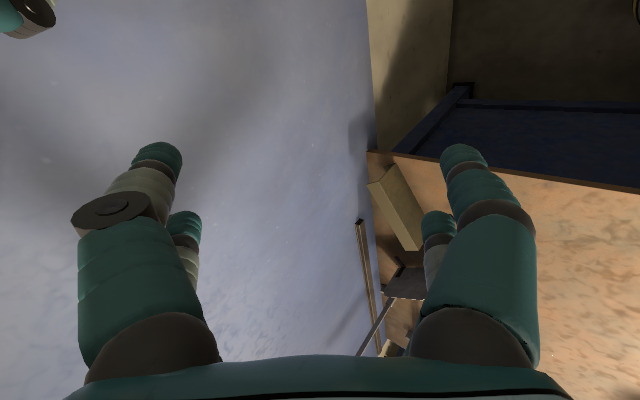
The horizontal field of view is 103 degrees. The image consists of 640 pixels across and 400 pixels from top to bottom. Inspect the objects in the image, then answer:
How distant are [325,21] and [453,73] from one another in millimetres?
1020

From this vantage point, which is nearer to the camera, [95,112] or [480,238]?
[480,238]

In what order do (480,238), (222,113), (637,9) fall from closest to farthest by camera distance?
(480,238), (222,113), (637,9)

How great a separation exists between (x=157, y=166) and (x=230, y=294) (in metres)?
0.537

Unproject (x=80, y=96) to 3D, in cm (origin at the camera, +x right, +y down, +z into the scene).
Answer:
(-28.7, -12.4, 31.0)

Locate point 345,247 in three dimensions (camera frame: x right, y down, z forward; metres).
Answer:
(0.090, 0.168, 0.914)

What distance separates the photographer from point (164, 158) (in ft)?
0.330

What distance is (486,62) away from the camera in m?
1.204

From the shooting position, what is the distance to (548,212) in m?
0.611

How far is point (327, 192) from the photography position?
74.8cm

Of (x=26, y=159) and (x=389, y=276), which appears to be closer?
(x=26, y=159)

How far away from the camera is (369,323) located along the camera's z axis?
4.304ft

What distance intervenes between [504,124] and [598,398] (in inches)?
37.83

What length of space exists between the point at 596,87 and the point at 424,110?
64.1 cm

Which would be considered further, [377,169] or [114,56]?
[377,169]

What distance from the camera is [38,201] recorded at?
0.305m

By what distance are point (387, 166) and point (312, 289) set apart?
45.8cm

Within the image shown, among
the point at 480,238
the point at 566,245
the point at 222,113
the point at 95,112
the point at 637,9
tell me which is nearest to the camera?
the point at 480,238

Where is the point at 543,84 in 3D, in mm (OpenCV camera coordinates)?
(973, -503, 1125)

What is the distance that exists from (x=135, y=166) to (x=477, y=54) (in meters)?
1.528

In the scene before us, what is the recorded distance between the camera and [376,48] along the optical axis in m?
0.790

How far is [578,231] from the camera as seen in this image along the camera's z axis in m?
0.594

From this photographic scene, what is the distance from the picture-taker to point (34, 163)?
29.5 cm
